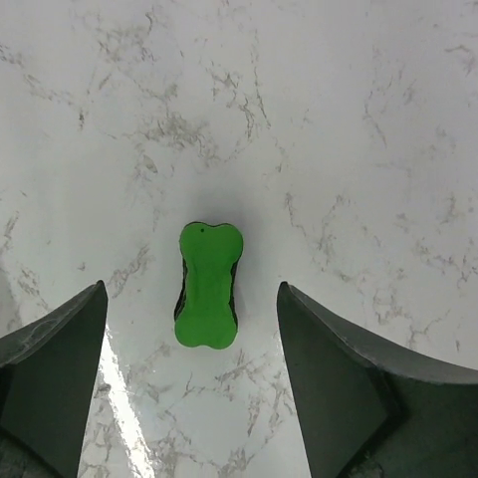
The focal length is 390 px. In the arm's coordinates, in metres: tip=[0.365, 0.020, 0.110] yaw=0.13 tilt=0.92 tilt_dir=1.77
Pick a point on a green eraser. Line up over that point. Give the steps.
Green eraser: pixel (211, 249)
Going straight down, the gripper lands at: (204, 282)
Error right in the picture ≈ 0.005 m
Error up in the picture ≈ 0.020 m
Picture right, in the arm's axes = (cos(yaw), sin(yaw)) = (cos(0.13), sin(0.13)) = (0.992, 0.130)
Picture up, in the arm's axes = (-sin(yaw), cos(yaw)) = (-0.130, 0.992)
Move = error right × picture right + error up × picture up = 0.005 × (0.992, 0.130) + 0.020 × (-0.130, 0.992) = (0.002, 0.020) m
New position = tip + move = (0.365, 0.020) + (0.002, 0.020) = (0.367, 0.040) m
Distance to move = √(0.002² + 0.020²) = 0.02010 m
Lined up before the move (within 0.02 m)? 0.02010 ≥ 0.02, so no
